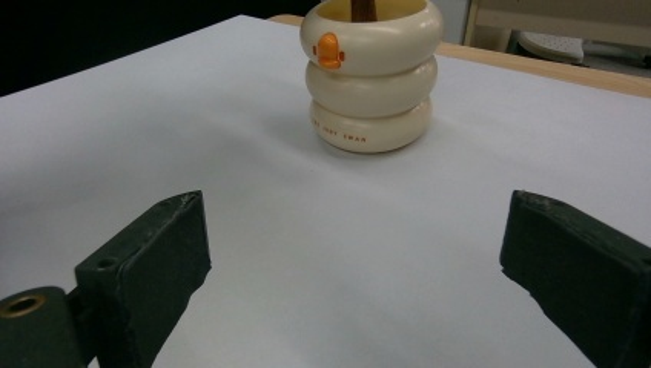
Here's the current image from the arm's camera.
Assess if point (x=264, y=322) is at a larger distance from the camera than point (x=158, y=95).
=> No
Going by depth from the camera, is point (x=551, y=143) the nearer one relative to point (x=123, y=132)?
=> Yes
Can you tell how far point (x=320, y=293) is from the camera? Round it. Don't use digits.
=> Eighteen centimetres
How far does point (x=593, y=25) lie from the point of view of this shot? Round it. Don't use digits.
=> One hundred eleven centimetres
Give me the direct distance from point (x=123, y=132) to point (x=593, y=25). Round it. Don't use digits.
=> One hundred forty-four centimetres
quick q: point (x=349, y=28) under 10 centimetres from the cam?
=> No
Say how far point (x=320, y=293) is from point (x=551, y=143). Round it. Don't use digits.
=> Twenty-two centimetres
